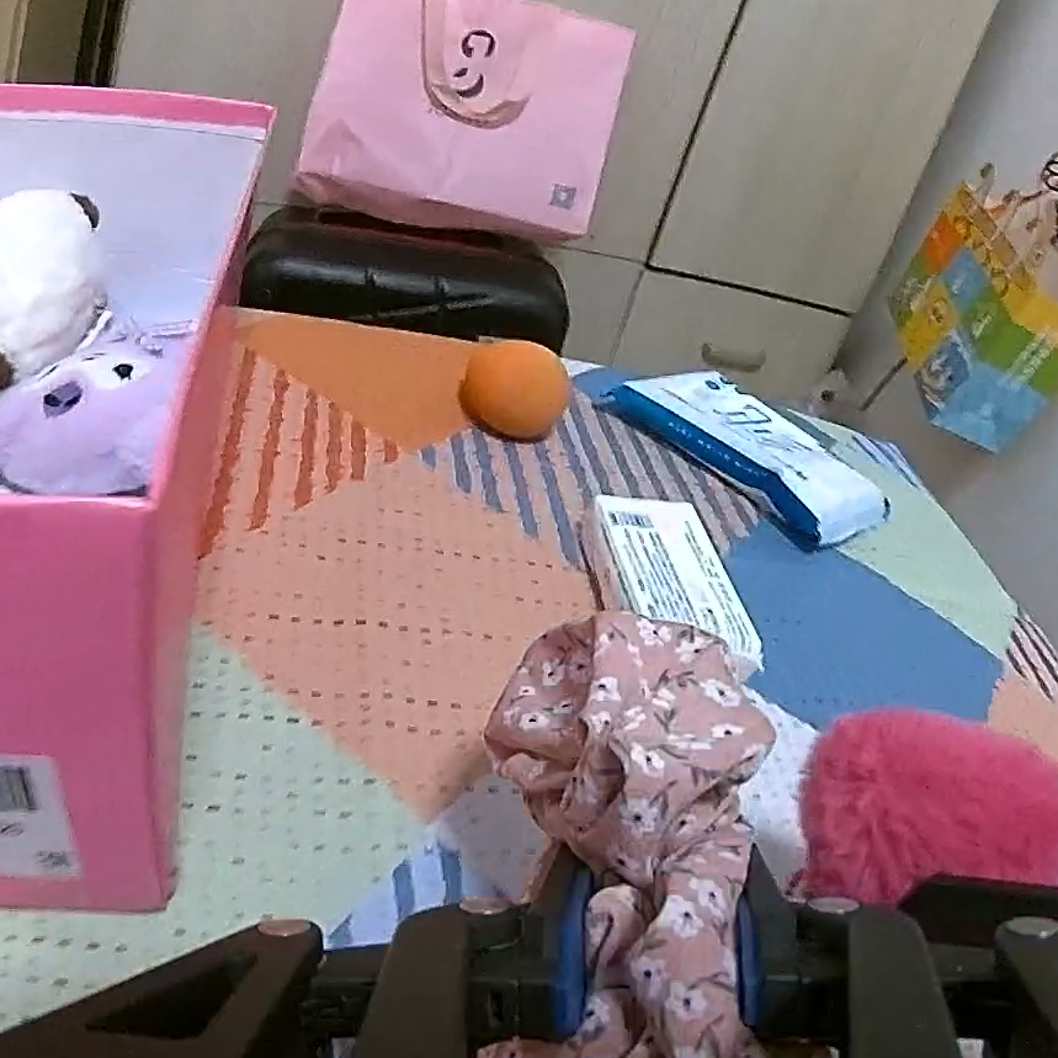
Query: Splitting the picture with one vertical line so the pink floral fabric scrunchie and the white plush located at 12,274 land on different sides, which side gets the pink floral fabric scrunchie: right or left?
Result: Right
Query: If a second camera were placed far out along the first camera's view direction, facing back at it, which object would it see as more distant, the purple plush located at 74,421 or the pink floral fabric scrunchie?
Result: The pink floral fabric scrunchie
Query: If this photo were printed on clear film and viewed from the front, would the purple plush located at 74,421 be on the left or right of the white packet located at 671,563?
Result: Left
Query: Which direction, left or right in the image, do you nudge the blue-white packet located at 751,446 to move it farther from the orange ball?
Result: Right
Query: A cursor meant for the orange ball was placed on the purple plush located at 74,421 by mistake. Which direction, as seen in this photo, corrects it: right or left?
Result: Right
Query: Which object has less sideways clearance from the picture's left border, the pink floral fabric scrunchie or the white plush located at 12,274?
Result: The white plush
